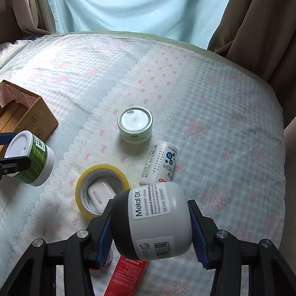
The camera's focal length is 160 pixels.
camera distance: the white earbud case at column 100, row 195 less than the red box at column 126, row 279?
no
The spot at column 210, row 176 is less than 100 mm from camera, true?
no
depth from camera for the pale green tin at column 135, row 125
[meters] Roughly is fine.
0.29
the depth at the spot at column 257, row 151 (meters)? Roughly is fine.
0.31
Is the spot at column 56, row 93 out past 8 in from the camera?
yes
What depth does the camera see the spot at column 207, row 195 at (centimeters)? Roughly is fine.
27
